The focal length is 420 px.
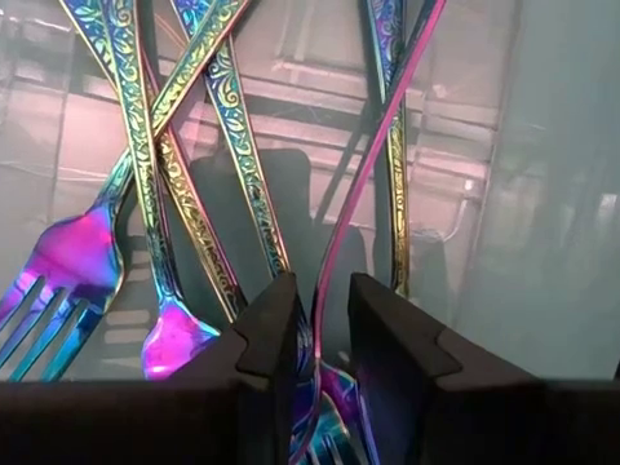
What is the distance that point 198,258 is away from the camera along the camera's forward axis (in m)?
0.108

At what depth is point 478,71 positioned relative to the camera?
12.0cm

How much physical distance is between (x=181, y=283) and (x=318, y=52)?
0.234 feet

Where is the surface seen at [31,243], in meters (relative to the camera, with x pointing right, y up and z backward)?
(-0.077, -0.003, -0.110)

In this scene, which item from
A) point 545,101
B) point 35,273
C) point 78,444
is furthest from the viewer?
point 545,101

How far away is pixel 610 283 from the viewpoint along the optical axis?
0.416 ft

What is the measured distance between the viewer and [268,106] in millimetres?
111

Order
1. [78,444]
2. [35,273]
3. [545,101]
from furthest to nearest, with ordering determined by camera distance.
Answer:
[545,101], [35,273], [78,444]

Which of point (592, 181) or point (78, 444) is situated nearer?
point (78, 444)

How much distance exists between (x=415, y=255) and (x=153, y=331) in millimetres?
74

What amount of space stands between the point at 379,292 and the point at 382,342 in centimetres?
1.6

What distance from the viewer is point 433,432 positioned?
0.063 metres

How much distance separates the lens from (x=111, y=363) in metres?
0.110

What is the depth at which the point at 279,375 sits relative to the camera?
7.3 centimetres

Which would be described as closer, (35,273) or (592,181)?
(35,273)

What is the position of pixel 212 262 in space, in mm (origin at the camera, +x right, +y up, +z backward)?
(-24, -7, -102)

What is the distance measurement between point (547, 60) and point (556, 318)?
0.240 ft

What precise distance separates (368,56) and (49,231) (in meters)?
0.096

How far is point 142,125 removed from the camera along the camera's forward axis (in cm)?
9.9

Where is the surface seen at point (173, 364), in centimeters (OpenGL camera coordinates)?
(-3.4, -3.3, -10.3)

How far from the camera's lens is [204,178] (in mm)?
108

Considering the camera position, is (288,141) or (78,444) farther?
(288,141)
